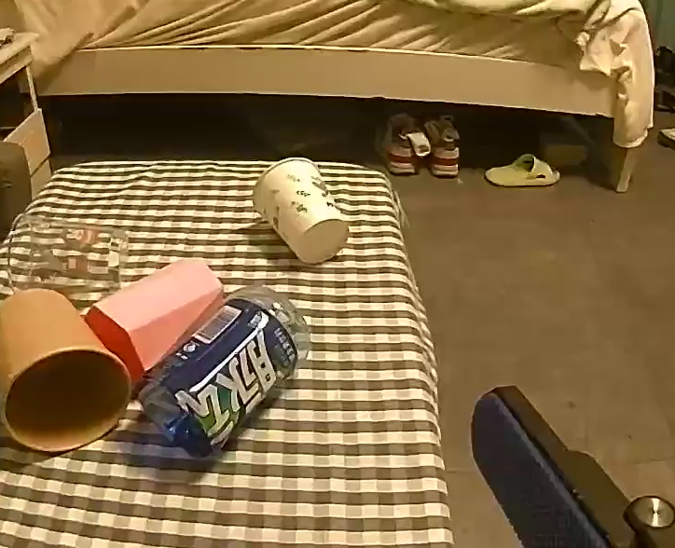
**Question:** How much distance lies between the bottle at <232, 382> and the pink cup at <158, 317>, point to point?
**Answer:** around 8.2 centimeters

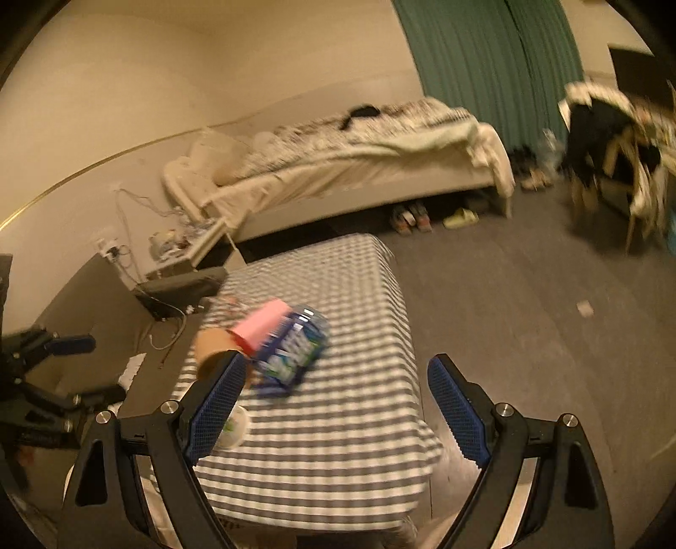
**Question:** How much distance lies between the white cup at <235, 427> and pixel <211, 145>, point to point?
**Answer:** around 228.6 centimeters

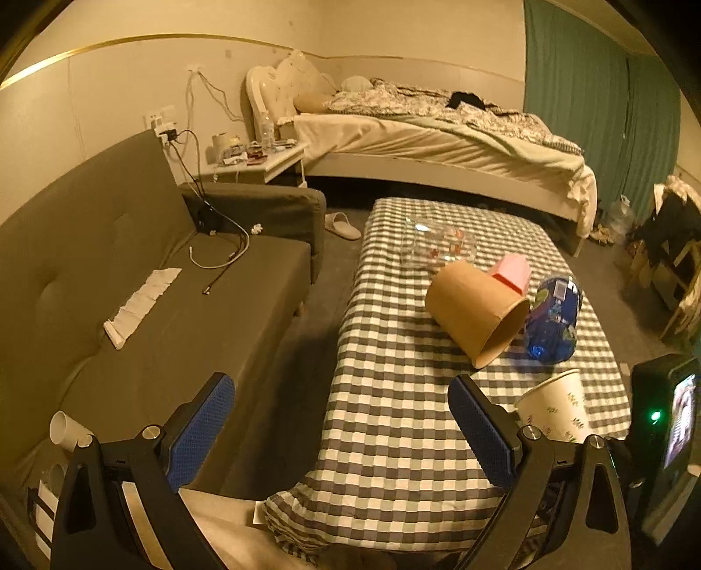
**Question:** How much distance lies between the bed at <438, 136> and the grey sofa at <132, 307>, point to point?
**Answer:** around 150.5 centimeters

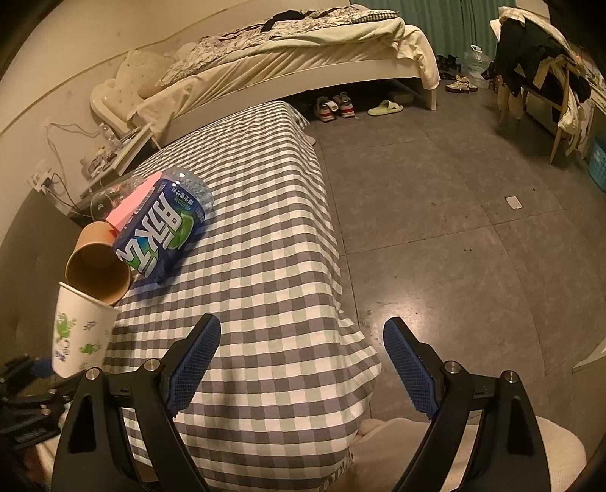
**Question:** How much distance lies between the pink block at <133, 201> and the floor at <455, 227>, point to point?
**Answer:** around 90.0 centimeters

